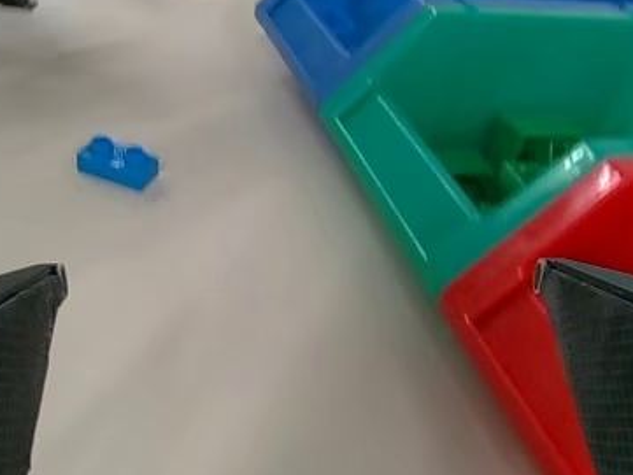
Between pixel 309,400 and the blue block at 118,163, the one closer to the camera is pixel 309,400.
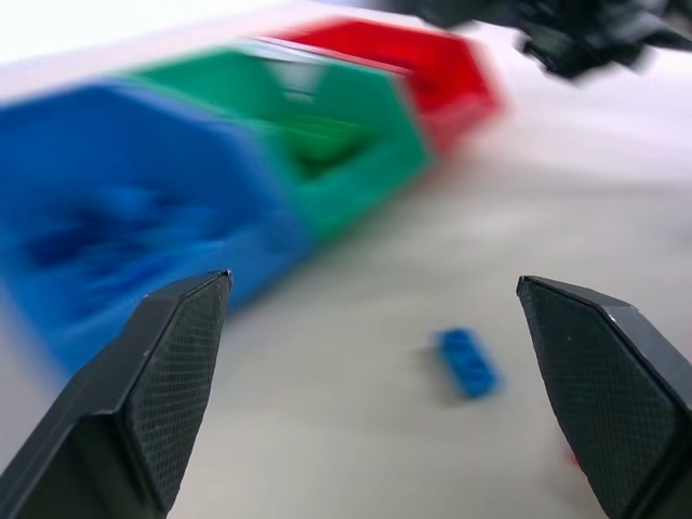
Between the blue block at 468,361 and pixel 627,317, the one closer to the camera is pixel 627,317.
